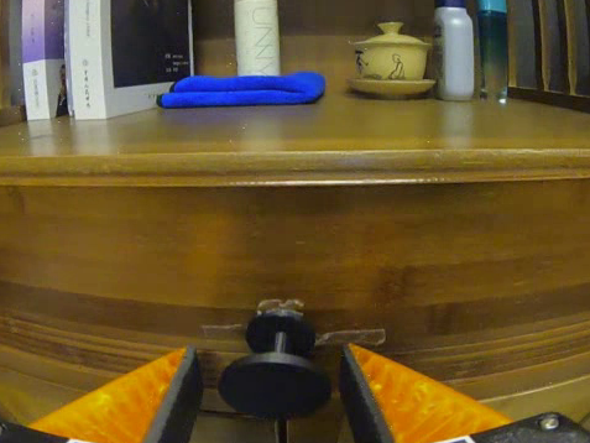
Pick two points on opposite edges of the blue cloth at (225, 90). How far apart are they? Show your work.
Real span ~ 13.9 cm
Edge pixels: (166, 92), (324, 87)
Span in pixels = sqrt((324 - 166)**2 + (92 - 87)**2) = 158 px
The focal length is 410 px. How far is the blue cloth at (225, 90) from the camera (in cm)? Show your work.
Depth = focal length * real span / span in pixels = 410 * 13.9 / 158 = 36.1 cm
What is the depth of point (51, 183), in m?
0.143
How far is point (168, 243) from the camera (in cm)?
14.3
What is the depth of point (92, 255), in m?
0.148
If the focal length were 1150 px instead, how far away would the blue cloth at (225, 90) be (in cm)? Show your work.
Depth = focal length * real span / span in pixels = 1150 * 13.9 / 158 = 101.2 cm
